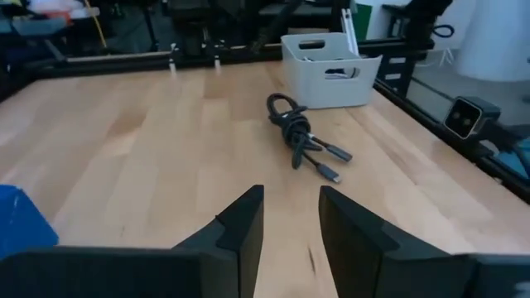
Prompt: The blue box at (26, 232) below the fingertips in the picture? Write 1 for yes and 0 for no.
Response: 1

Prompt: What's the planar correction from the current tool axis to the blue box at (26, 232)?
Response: 207 mm to the left and 81 mm down

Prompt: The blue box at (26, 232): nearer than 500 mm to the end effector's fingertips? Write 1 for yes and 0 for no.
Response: 1

